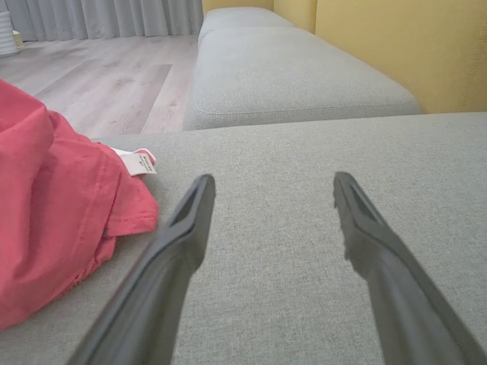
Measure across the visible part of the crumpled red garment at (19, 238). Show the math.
True span ≈ 15.2 cm
Edges: (1, 329), (46, 108)
Span in the image = √((46 − 1)² + (329 − 108)²) = 226 px
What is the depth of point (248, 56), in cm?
90.8
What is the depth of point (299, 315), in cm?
20.9
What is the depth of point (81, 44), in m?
3.09
